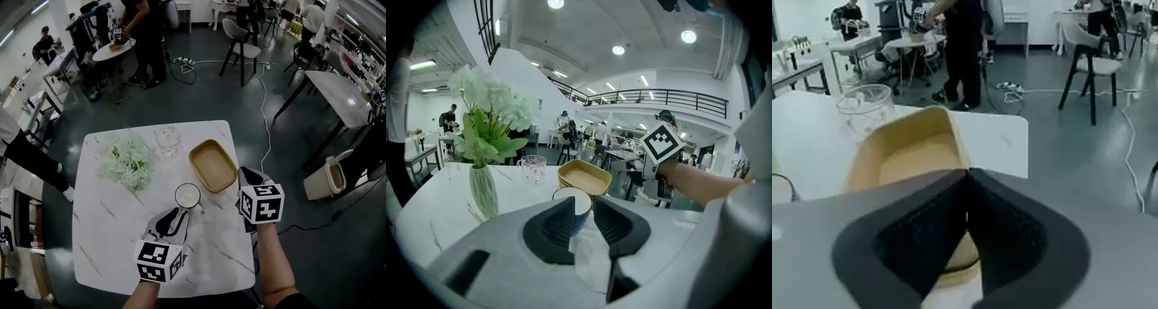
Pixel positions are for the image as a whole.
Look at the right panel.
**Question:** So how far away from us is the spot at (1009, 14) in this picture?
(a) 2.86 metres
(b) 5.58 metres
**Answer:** a

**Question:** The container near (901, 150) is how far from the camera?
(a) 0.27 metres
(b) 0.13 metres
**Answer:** a

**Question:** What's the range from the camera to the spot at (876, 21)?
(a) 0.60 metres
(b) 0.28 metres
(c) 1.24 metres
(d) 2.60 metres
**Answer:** d

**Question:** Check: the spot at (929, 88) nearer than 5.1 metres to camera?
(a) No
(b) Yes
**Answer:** b

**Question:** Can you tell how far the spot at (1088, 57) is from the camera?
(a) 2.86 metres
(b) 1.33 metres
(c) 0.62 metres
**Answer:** b

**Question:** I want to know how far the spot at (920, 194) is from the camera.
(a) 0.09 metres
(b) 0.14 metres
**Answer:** a

